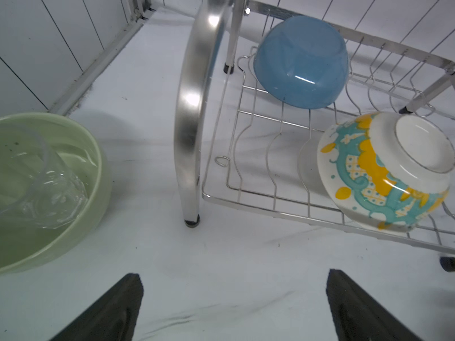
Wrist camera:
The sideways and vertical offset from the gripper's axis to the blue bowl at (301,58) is 77 millimeters to the right and 96 millimeters up.
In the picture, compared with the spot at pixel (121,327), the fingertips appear higher.
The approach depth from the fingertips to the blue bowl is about 163 millimeters.
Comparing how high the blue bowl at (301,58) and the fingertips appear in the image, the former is higher.
